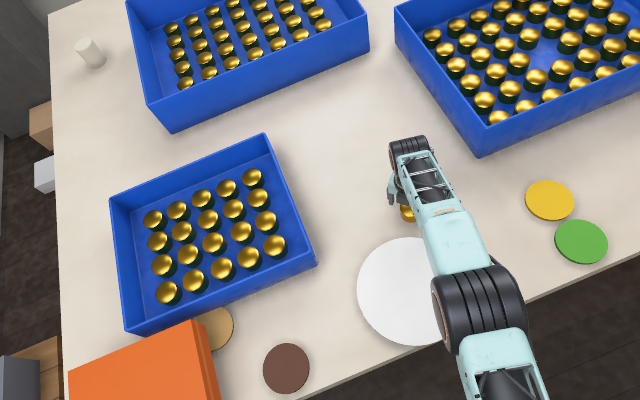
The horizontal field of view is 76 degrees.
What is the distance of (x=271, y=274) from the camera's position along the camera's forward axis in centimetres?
99.2

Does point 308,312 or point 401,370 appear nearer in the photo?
point 308,312

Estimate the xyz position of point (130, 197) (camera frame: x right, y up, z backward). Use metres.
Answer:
(-0.544, 0.007, -1.182)

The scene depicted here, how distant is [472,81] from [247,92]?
68.4 centimetres

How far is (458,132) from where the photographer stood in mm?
1157

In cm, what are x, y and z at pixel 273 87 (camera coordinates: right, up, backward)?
(-15.2, 36.7, -134.2)

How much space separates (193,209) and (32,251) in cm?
154.4

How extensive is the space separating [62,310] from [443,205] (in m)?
1.07

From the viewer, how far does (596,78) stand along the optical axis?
112.4 centimetres

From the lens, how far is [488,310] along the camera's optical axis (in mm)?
508

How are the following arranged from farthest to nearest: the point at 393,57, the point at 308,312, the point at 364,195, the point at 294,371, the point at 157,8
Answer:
1. the point at 157,8
2. the point at 393,57
3. the point at 364,195
4. the point at 308,312
5. the point at 294,371

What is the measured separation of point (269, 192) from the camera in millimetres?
1179

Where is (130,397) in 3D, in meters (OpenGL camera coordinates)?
(-0.403, -0.420, -0.875)

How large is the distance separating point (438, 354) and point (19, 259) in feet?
7.06

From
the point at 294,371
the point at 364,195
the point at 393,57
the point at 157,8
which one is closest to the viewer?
the point at 294,371

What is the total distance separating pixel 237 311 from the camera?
1044mm

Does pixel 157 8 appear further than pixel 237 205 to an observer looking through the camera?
Yes

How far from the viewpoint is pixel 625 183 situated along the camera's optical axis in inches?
39.96

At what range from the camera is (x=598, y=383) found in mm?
1474

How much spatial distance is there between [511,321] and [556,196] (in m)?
0.64

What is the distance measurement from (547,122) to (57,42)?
1.86 metres

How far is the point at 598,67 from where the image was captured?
46.15 inches

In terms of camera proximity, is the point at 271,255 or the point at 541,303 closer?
the point at 271,255
